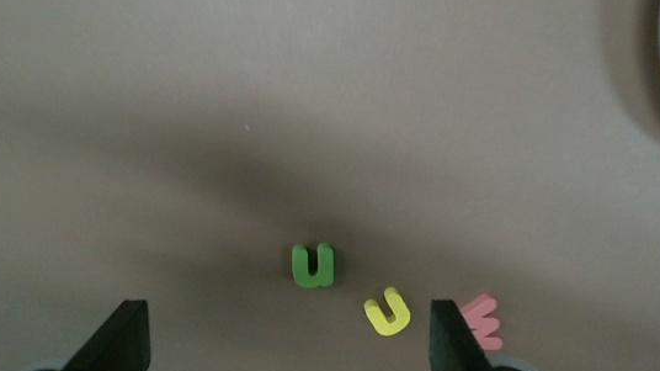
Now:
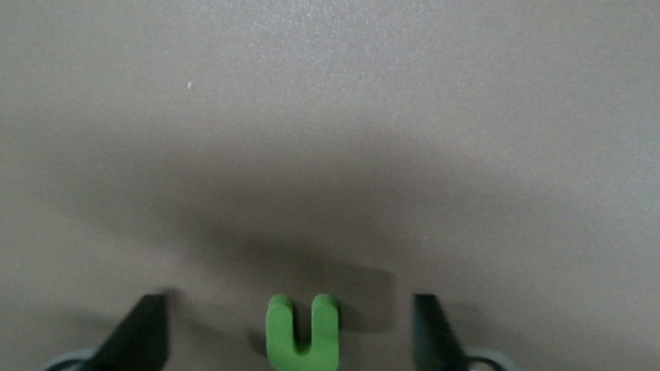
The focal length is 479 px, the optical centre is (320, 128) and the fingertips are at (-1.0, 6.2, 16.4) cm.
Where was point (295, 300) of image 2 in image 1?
[308, 246]
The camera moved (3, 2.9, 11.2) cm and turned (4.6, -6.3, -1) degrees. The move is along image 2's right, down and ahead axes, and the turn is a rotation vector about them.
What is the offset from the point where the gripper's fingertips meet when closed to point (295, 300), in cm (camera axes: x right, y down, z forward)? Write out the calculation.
Same point in image 1: (308, 246)
Lens distortion: small
With the camera's turn undone = (308, 246) rotated by (-4.6, 6.3, 1) degrees = (359, 288)
Parallax in x = 359 - 295 = 64 px
Pixels from centre = 359 - 320 = 39 px
Depth = (focal length * move right - pixels from centre * move ahead) / parallax = (479 * 3 - 39 * 11.2) / 64 = (1437 - 436.8) / 64 = 1000.2 / 64 = 15.6 cm
Right of the camera = (x - centre x) * depth / focal length = (295 - 320) * 15.6 / 479 = -0.8 cm
Down from the camera = (y - centre y) * depth / focal length = (300 - 128) * 15.6 / 479 = 5.6 cm
Offset = (right, down, depth) - fingertips = (-0.8, 5.6, 15.6) - (-1.0, 6.2, 16.4) = (0.2, -0.6, -0.8) cm
Between the fingers? yes
